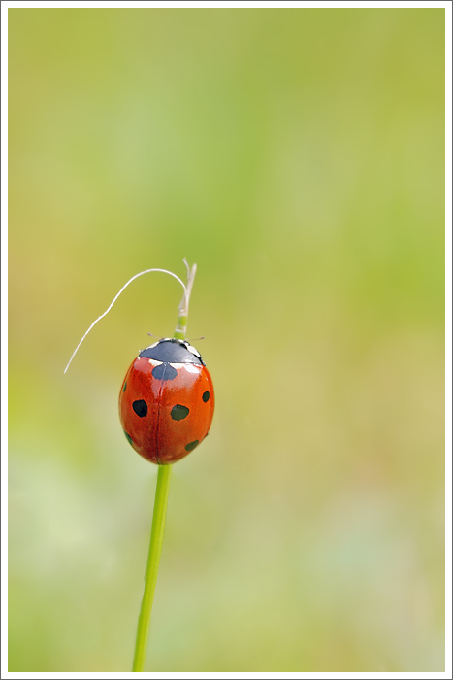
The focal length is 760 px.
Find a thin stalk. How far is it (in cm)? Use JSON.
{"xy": [160, 510], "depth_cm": 4.1}
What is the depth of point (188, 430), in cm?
5.2
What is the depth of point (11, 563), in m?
0.060
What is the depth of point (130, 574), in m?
0.062
